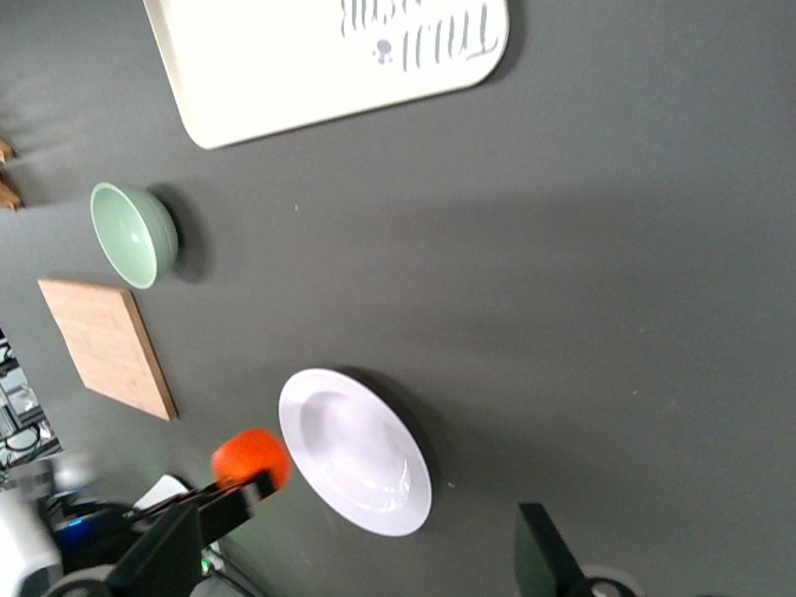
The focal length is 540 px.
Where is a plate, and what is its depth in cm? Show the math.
Pixel: (355, 451)
Endpoints: (286, 383), (424, 521)
Span in the image = √((424 − 286)² + (521 − 383)²) = 195 px
True span ≈ 21.6 cm
Distance from the camera = focal length × true span ÷ span in the image = 540 × 21.6 ÷ 195 = 59.8 cm
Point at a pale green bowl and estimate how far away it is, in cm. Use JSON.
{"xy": [131, 233], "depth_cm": 70.6}
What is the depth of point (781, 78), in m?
0.285
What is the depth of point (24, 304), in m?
1.187
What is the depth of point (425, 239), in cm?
46.7
